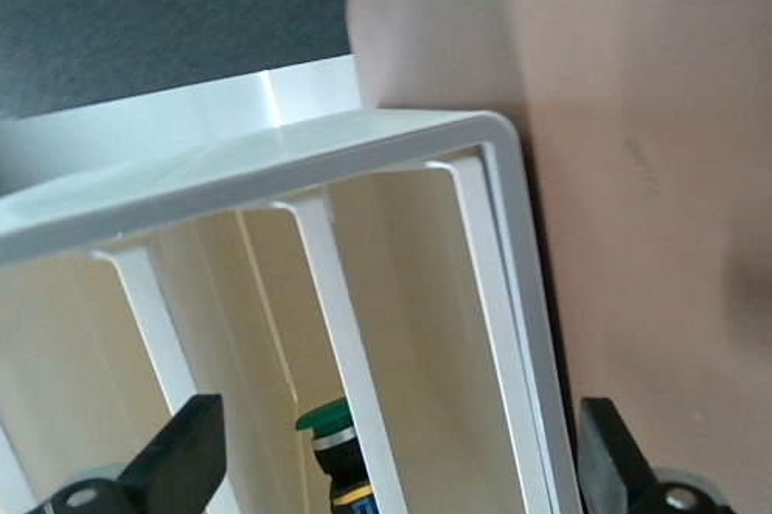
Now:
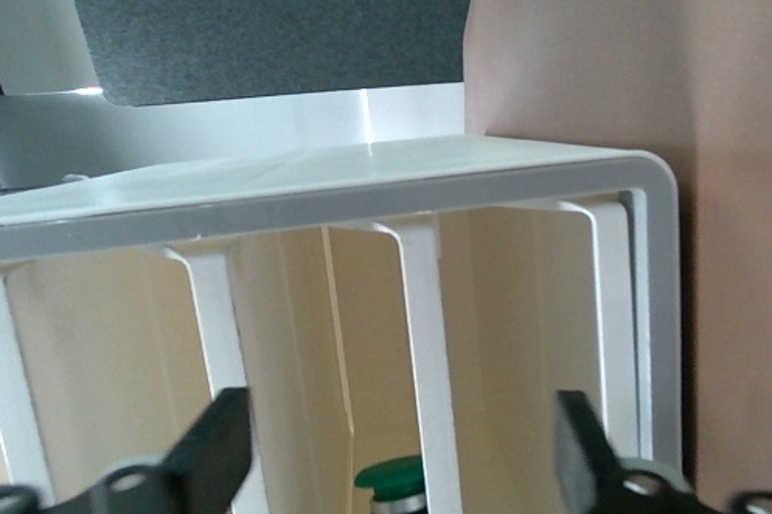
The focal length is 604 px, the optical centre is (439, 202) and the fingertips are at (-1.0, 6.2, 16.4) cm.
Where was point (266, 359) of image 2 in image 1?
[198, 331]
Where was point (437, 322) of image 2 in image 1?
[338, 276]
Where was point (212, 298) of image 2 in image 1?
[141, 288]
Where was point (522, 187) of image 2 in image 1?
[393, 153]
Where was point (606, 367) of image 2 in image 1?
[486, 300]
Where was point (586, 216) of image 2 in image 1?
[448, 171]
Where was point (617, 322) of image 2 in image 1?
[488, 258]
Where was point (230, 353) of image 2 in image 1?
[165, 332]
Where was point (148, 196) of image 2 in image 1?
[62, 207]
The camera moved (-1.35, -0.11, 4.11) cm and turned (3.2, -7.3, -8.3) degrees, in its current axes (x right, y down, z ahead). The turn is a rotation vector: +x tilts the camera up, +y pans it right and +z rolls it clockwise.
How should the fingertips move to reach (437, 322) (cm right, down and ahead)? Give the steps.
In image 1: (338, 276)
Lens distortion: small
Corrected for the turn = (338, 276) rotated by (-3.2, 7.3, 8.3) degrees = (403, 299)
Disparity in x = 403 - 437 = -34 px
Pixels from centre = 403 - 439 = -36 px
Depth = (focal length · move right - pixels from centre · move ahead) / disparity = (604 · (-1.35) - (-36) · 4.11) / (-34) = (-815.4 - (-147.96)) / (-34) = -667.44 / (-34) = 19.6 cm
Right of the camera = (x - centre x) · depth / focal length = (437 - 439) · 19.6 / 604 = -0.1 cm
Down from the camera = (y - centre y) · depth / focal length = (322 - 202) · 19.6 / 604 = 3.9 cm
From the fingertips = (right, down, depth) - fingertips = (-0.1, 3.9, 19.6) - (-1.0, 6.2, 16.4) = (0.9, -2.3, 3.2) cm
Between the fingers? no
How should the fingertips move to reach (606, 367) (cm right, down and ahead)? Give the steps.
In image 1: (486, 300)
Lens distortion: small
Corrected for the turn = (486, 300) rotated by (-3.2, 7.3, 8.3) degrees = (548, 348)
Disparity in x = 548 - 606 = -58 px
Pixels from centre = 548 - 439 = 109 px
Depth = (focal length · move right - pixels from centre · move ahead) / disparity = (604 · (-1.35) - 109 · 4.11) / (-58) = (-815.4 - 447.99) / (-58) = -1263.39 / (-58) = 21.8 cm
Right of the camera = (x - centre x) · depth / focal length = (606 - 439) · 21.8 / 604 = 6.0 cm
Down from the camera = (y - centre y) · depth / focal length = (367 - 202) · 21.8 / 604 = 6.0 cm
From the fingertips = (right, down, depth) - fingertips = (6.0, 6.0, 21.8) - (-1.0, 6.2, 16.4) = (7.0, -0.2, 5.4) cm
Between the fingers? no
